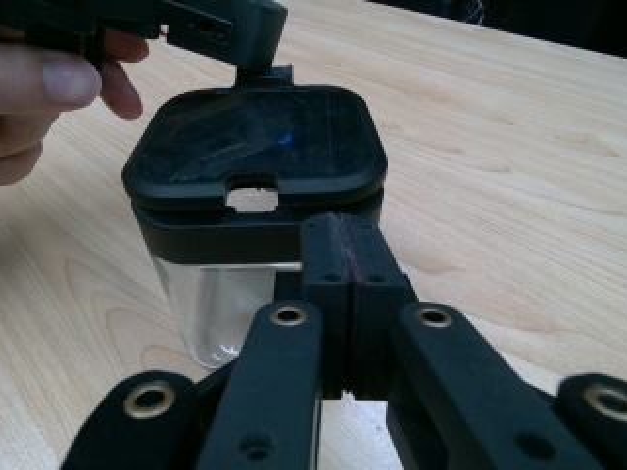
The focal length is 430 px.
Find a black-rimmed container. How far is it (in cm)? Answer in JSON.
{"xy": [269, 136], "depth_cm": 13.0}
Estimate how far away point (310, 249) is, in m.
0.086
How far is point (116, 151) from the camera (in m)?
0.292
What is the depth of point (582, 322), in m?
0.184
